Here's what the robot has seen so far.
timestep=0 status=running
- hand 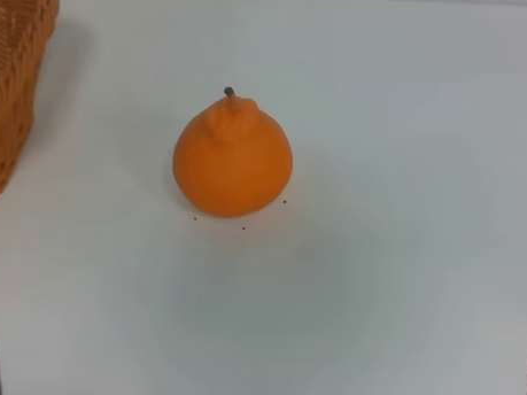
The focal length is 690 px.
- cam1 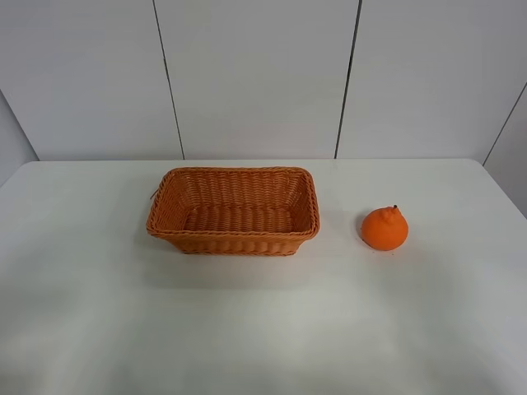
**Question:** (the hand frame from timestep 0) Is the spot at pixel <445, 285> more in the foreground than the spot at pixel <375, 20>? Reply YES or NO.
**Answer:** YES

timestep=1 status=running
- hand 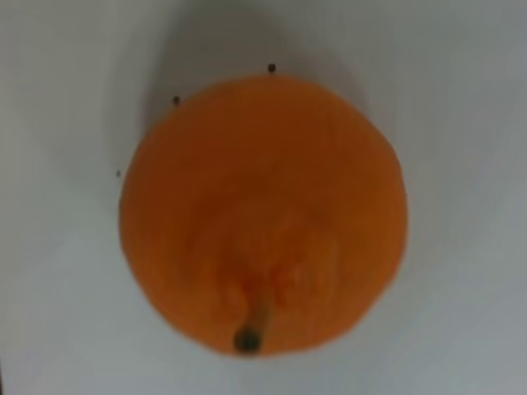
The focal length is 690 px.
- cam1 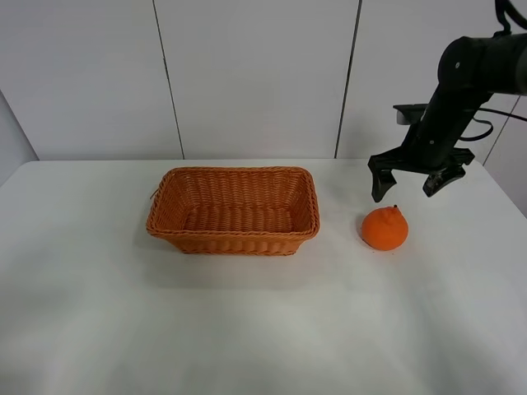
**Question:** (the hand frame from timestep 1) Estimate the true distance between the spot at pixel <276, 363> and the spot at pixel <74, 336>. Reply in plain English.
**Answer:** They're about 3.0 inches apart.

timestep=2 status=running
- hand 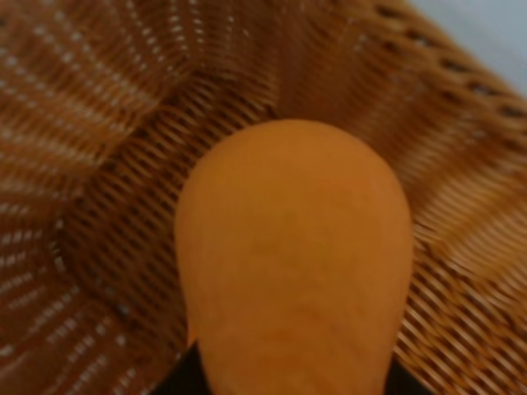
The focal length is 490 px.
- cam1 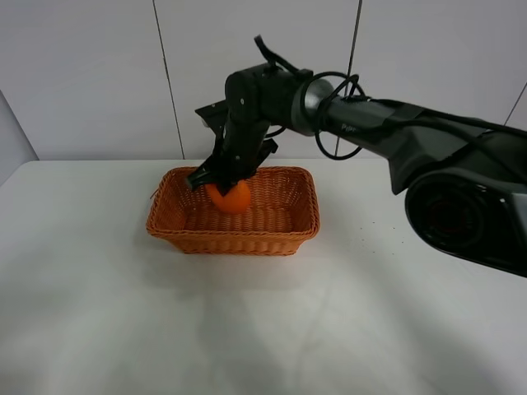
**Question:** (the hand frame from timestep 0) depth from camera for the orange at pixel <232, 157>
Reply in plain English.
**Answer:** About 17.9 inches.

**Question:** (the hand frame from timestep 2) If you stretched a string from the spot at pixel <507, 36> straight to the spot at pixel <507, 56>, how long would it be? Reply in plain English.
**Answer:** It's about 0.4 inches.

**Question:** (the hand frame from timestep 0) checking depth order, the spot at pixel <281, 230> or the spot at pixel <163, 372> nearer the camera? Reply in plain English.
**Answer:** the spot at pixel <163, 372>

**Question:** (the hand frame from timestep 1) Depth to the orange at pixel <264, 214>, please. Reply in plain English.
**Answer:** Depth: 6.5 inches.

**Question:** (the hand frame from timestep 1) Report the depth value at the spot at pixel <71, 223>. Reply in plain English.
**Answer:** Around 9.6 inches.

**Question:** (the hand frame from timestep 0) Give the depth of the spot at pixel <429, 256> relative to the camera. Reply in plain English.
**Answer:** Approximately 18.3 inches.

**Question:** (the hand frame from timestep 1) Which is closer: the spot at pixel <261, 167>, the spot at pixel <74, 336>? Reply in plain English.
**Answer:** I'd say the spot at pixel <261, 167>.

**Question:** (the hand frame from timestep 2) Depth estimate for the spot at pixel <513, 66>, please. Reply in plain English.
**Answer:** Approximately 9.6 inches.

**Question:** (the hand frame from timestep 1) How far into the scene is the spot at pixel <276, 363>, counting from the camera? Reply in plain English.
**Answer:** About 10.1 inches from the camera.

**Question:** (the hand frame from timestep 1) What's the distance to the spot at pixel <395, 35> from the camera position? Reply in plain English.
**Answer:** Somewhere near 9.0 inches.

